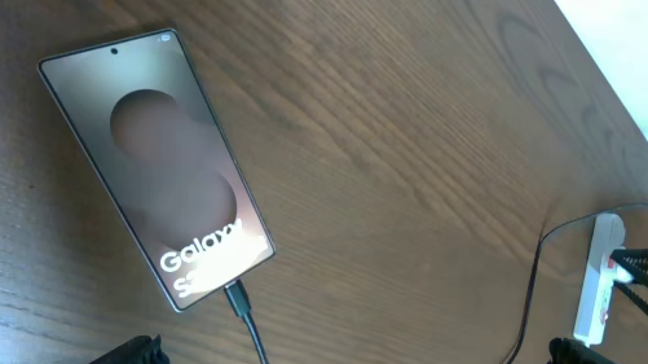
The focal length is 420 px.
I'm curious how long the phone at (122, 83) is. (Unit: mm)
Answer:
158
